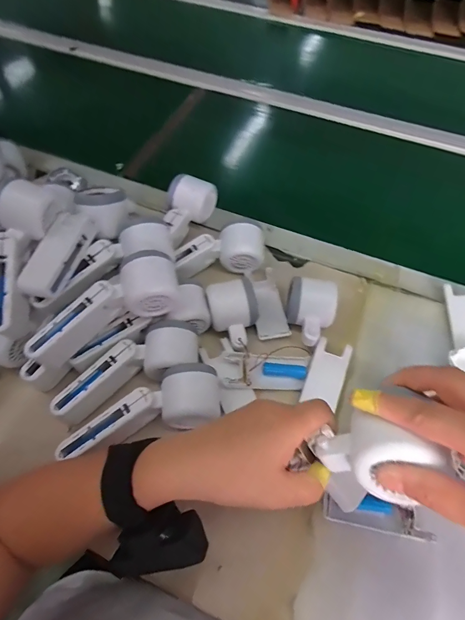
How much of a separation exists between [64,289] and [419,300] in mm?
421

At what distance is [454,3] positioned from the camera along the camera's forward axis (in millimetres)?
801

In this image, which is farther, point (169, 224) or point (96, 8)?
point (96, 8)

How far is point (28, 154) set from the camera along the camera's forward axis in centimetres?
50.7

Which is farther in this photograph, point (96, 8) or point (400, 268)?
point (96, 8)

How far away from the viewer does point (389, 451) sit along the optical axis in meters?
0.214

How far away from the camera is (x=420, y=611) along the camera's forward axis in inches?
12.23

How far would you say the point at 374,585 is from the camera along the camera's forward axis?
321 mm

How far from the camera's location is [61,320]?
349 mm

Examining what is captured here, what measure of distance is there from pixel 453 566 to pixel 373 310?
0.873 feet

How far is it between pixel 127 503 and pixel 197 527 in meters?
0.055

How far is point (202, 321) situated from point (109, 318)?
10.3 cm

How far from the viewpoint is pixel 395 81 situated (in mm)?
1383

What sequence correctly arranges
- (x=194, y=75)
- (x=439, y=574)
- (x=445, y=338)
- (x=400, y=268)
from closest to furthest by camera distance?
(x=439, y=574), (x=445, y=338), (x=400, y=268), (x=194, y=75)

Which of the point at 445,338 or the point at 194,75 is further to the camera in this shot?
the point at 194,75

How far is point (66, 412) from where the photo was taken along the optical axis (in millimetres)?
352

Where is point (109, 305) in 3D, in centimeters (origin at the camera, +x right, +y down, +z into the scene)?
(-12.6, -0.5, 36.5)

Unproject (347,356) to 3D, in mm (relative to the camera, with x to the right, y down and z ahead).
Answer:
(129, 52, 402)

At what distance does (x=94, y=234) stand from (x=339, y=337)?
0.993 ft

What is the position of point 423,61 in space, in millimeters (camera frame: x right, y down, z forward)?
(705, -920, 1318)

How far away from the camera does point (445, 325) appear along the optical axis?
432 millimetres

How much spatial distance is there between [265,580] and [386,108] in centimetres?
171.1

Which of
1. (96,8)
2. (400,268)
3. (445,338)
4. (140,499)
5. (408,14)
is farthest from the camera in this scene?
(96,8)
